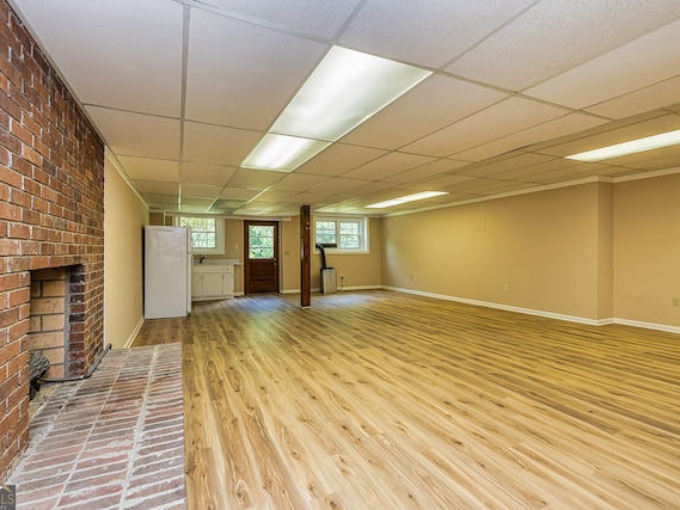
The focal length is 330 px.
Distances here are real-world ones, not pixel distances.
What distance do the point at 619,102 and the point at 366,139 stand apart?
175cm

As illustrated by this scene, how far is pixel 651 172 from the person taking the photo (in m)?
4.75

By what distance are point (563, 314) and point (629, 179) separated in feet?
7.29

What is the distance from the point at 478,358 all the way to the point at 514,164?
2.35 meters

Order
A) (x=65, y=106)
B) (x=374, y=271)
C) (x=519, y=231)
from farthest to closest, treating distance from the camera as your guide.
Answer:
(x=374, y=271), (x=519, y=231), (x=65, y=106)

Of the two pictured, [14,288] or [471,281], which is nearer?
[14,288]

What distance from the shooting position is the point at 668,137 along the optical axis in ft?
10.9

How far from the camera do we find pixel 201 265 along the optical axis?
7.55m

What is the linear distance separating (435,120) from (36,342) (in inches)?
128

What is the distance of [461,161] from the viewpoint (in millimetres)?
3760

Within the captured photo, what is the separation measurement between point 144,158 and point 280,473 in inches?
124

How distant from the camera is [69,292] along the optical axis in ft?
7.12

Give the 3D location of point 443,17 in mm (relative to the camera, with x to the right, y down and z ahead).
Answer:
(437, -1009, 1405)

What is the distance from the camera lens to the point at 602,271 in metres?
5.10

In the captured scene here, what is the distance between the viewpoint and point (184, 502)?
1210 mm

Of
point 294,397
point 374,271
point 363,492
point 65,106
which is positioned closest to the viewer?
point 363,492

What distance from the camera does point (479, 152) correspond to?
11.1 ft

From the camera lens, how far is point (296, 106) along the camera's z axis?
7.55 feet

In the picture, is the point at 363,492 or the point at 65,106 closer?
the point at 363,492

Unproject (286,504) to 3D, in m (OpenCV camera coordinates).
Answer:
(-0.25, 1.12, 1.45)

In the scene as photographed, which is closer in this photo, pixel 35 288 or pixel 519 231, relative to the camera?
pixel 35 288

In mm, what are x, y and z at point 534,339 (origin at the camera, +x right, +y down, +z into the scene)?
(2464, 1078, 4281)

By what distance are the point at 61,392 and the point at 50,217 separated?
117 centimetres
